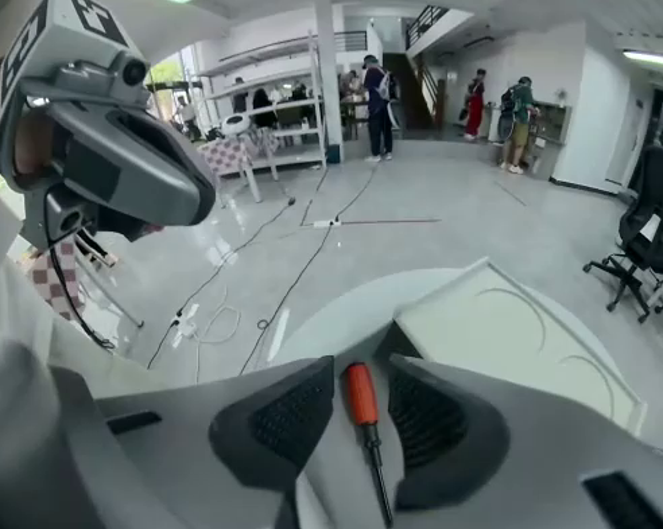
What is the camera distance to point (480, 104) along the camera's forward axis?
238.3 centimetres

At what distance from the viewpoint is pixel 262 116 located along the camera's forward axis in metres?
2.726

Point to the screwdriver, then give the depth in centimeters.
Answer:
(361,400), 16.3 centimeters

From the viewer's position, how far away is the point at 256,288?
125.4cm

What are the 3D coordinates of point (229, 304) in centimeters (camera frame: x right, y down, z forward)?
(-61.7, 24.4, 118.8)

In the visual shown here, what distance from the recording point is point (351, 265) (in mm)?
1278

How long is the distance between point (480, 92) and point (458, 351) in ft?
14.408

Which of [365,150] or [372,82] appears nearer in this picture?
[372,82]

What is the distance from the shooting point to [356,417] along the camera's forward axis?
0.157 m

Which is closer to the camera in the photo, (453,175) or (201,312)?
(201,312)

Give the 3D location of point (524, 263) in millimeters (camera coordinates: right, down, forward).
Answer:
(1290, 2, 1012)

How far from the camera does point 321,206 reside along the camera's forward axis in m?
1.898

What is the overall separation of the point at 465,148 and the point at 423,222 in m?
2.371

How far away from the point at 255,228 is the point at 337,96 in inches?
88.36

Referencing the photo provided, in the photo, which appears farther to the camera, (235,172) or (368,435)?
(235,172)

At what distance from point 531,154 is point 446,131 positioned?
184.9 centimetres

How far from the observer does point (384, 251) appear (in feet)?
4.354

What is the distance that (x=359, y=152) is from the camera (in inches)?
117.70
